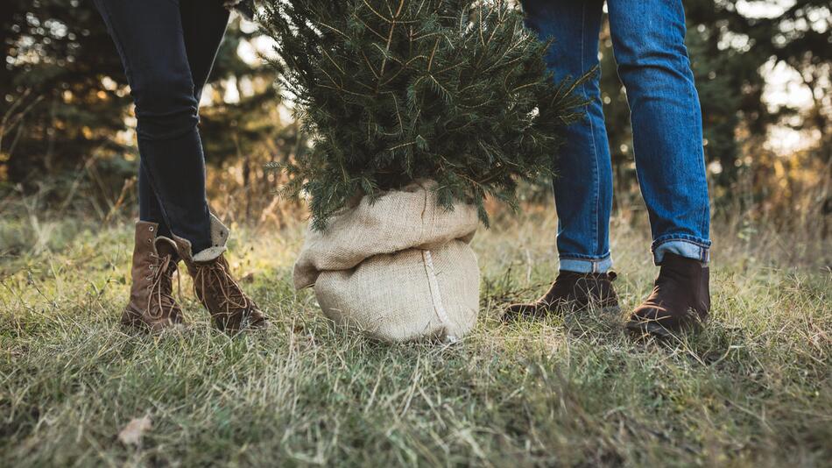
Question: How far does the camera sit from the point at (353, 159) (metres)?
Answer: Roughly 1.56 m.

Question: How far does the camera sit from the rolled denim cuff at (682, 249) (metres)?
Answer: Roughly 1.49 m.

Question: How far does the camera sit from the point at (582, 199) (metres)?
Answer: Roughly 1.75 m.

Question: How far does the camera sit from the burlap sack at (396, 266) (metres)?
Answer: Roughly 1.55 m.

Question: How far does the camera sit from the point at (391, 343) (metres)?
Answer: Roughly 1.51 m.

